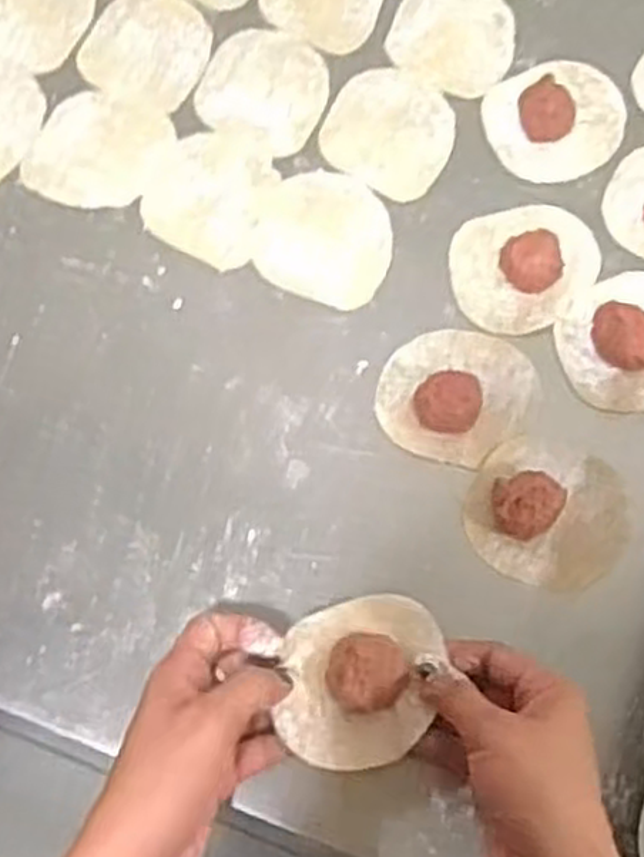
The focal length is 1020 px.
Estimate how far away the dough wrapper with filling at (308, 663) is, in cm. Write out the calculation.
Edges: (363, 595), (362, 771)
Physical size: about 8.0 cm
Size in the image = sqrt((363 - 362)^2 + (771 - 595)^2) = 176 px
Depth = focal length * physical size / size in the image = 1020 * 8.0 / 176 = 46.4 cm
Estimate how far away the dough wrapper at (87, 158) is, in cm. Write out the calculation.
Edges: (126, 103), (64, 206)
Physical size: about 7.0 cm
Size in the image = sqrt((126 - 64)^2 + (206 - 103)^2) = 120 px
Depth = focal length * physical size / size in the image = 1020 * 7.0 / 120 = 59.5 cm
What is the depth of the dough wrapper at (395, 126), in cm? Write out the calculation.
Edges: (333, 99), (446, 164)
Physical size: about 7.7 cm
Size in the image = sqrt((446 - 333)^2 + (164 - 99)^2) = 130 px
Depth = focal length * physical size / size in the image = 1020 * 7.7 / 130 = 60.4 cm
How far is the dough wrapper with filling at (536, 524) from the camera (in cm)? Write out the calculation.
Edges: (461, 515), (630, 515)
Physical size: about 8.6 cm
Size in the image = 630 - 461 = 169 px
Depth = focal length * physical size / size in the image = 1020 * 8.6 / 169 = 51.9 cm
